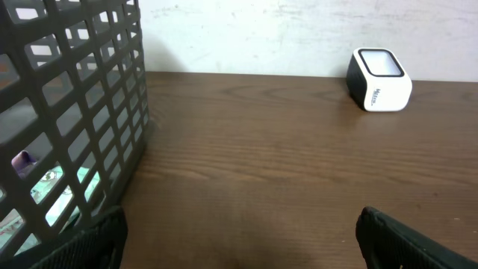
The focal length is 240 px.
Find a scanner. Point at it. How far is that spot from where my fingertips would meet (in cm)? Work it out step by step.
Where the fingertips would meet: at (238, 220), depth ≈ 9.5 cm
Scanner: at (379, 78), depth ≈ 43.6 cm
Forward = object depth - fingertip depth = 43.6 - 9.5 = 34.1 cm
Right of the fingertips ≈ 25.1 cm
Down from the fingertips ≈ -13.5 cm
Distance = √(forward² + right² + down²) = √(34.1² + 25.1² + (-13.5)²) = 44.4 cm
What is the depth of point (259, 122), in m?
0.421
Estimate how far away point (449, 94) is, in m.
0.538
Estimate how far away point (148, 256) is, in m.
0.230
